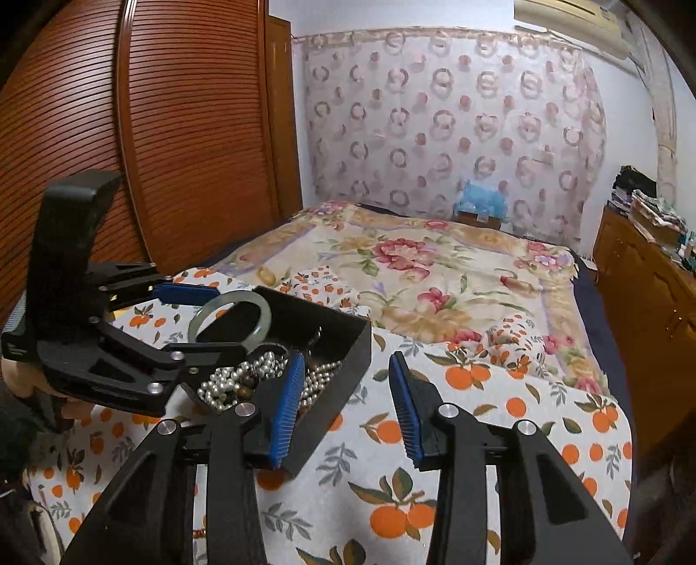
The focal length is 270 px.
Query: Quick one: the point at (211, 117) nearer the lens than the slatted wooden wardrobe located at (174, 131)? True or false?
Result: False
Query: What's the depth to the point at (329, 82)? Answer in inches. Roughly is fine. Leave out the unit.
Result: 65
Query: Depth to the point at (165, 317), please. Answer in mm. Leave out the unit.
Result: 323
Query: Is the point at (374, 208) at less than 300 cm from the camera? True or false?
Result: True
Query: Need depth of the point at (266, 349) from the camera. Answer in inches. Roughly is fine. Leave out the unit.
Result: 10
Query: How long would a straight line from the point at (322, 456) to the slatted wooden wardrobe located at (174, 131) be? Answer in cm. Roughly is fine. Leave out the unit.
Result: 106
